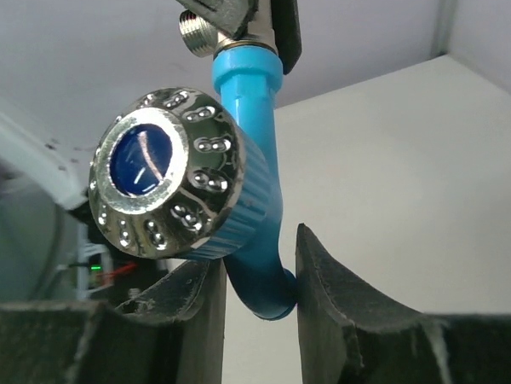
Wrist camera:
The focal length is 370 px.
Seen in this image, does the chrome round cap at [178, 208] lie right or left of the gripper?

left

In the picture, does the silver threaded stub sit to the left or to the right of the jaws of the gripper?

left

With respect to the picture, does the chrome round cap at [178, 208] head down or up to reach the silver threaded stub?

up

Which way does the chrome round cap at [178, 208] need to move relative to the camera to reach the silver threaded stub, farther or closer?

farther

